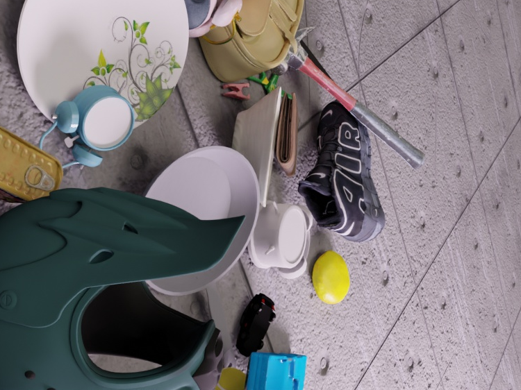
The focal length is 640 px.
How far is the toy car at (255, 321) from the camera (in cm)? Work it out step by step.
Edges: (267, 296), (241, 354)
Real span ≈ 9.5 cm
Span in pixels = √((267 − 241)² + (354 − 296)²) = 64 px
Distance from the camera = focal length × real span ÷ span in pixels = 640 × 9.5 ÷ 64 = 95.0 cm
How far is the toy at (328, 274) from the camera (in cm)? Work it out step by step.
Edges: (330, 250), (330, 304)
Real span ≈ 9.5 cm
Span in pixels = 304 − 250 = 54 px
Distance from the camera = focal length × real span ÷ span in pixels = 640 × 9.5 ÷ 54 = 112.6 cm
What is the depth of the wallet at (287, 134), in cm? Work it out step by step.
Edges: (288, 93), (286, 175)
Real span ≈ 13.3 cm
Span in pixels = √((288 − 286)² + (175 − 93)²) = 82 px
Distance from the camera = focal length × real span ÷ span in pixels = 640 × 13.3 ÷ 82 = 103.8 cm
